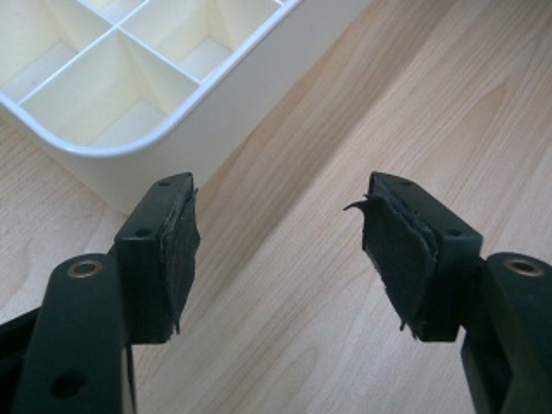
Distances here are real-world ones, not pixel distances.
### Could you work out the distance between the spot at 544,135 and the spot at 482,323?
19.5 cm

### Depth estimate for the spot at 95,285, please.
6.6 cm

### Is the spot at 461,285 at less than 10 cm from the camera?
yes

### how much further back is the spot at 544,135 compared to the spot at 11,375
15.9 cm

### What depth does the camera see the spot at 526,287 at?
6.8 cm

